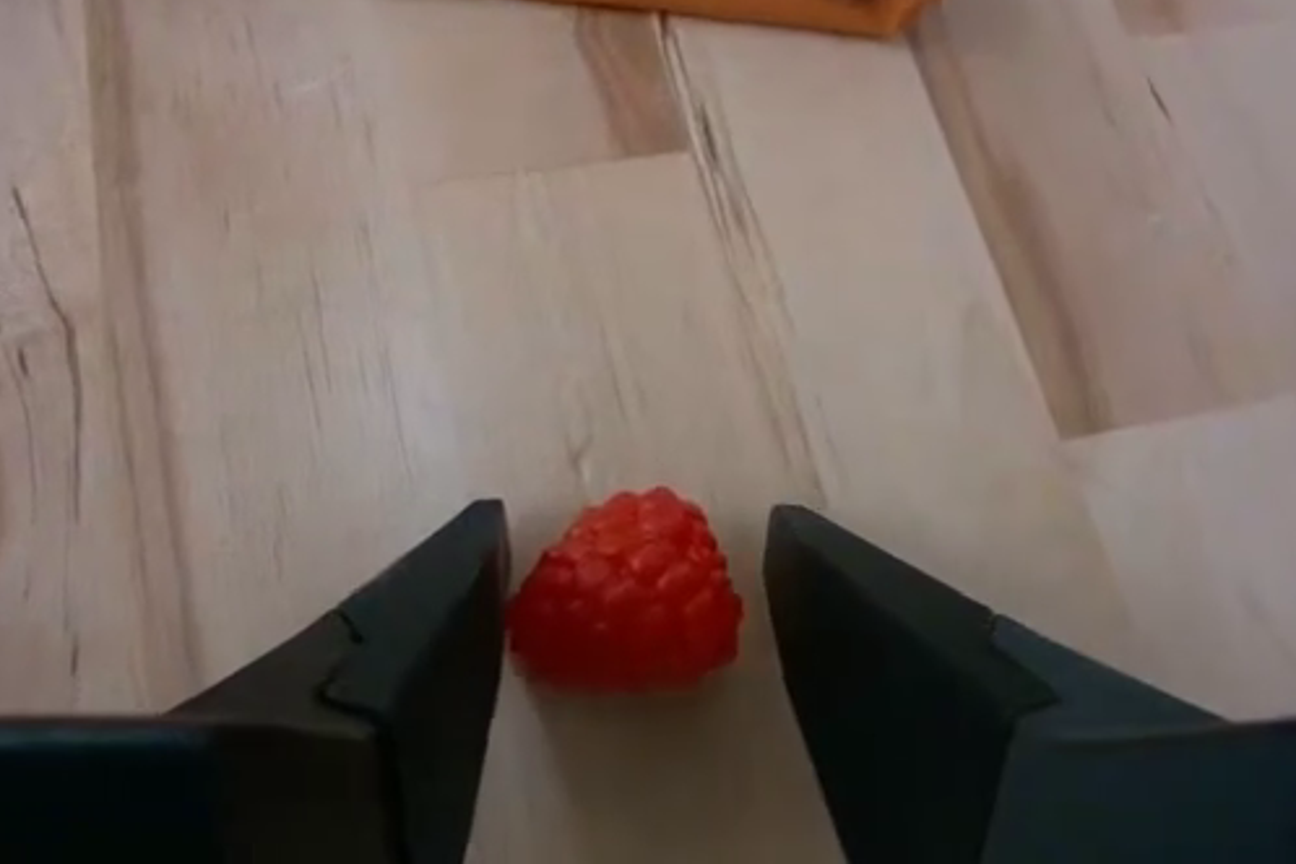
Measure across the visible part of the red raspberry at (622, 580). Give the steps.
True size ≈ 2.4 cm
Edges: (618, 492), (627, 689)
Size in the image = √((627 − 618)² + (689 − 492)²) = 197 px
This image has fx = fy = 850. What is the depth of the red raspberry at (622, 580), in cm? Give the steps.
Depth = focal length × true size / size in the image = 850 × 2.4 / 197 = 10.4 cm
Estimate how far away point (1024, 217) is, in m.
0.14
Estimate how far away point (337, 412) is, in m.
0.11
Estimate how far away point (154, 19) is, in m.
0.13
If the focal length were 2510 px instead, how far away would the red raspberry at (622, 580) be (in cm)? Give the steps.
Depth = focal length × true size / size in the image = 2510 × 2.4 / 197 = 30.6 cm
